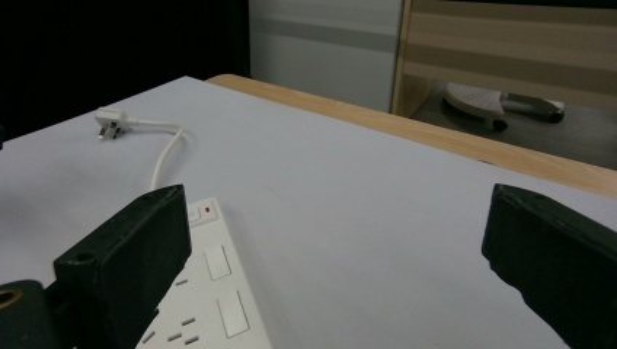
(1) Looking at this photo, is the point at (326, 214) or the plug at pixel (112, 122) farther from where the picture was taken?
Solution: The plug at pixel (112, 122).
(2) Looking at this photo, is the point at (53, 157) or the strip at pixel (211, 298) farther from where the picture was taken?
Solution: The point at (53, 157).
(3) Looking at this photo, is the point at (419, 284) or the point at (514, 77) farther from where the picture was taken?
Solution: The point at (514, 77).
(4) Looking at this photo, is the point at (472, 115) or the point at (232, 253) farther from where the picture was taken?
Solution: The point at (472, 115).
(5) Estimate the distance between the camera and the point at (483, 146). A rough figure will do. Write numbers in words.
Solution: Forty-two centimetres.
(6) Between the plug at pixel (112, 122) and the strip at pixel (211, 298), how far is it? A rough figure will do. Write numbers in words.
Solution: Thirty-three centimetres.
